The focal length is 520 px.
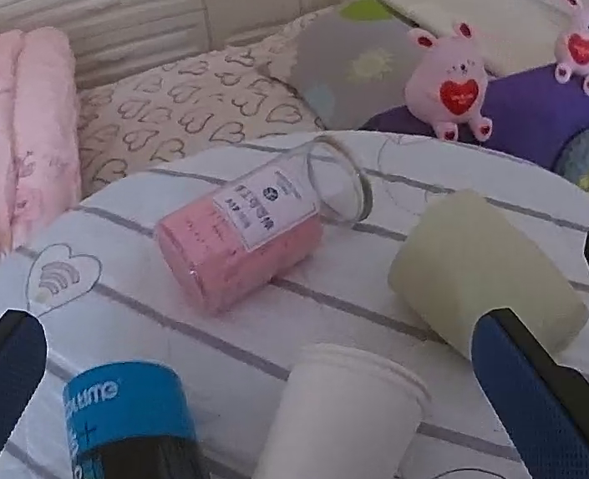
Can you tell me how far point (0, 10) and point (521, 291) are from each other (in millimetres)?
1846

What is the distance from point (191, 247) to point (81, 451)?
0.126m

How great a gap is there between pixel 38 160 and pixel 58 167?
0.142 ft

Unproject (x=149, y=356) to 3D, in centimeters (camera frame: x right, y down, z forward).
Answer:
(-8.6, 7.2, 29.8)

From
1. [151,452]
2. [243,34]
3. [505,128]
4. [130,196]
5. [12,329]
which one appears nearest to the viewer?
[12,329]

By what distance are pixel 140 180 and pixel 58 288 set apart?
0.398 feet

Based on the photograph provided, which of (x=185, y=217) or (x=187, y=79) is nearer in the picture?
(x=185, y=217)

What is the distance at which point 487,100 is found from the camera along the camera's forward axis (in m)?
0.708

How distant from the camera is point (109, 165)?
44.20 inches

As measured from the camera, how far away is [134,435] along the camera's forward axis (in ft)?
0.674

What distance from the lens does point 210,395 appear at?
28.0 centimetres

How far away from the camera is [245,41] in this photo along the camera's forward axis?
6.282ft

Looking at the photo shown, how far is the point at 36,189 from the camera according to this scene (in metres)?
0.800

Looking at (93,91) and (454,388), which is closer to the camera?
(454,388)

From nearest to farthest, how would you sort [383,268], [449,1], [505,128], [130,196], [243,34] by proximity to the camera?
[383,268] → [130,196] → [505,128] → [449,1] → [243,34]

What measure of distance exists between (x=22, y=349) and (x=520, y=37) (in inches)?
49.19

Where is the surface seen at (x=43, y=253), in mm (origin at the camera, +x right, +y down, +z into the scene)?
(-188, 15, 358)

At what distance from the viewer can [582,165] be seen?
2.290ft

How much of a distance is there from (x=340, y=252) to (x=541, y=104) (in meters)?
0.543

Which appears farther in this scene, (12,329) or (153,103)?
(153,103)

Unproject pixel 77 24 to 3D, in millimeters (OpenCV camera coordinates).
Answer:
(-776, -754, 1607)

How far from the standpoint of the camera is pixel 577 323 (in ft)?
0.779

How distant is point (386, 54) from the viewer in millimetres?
1097
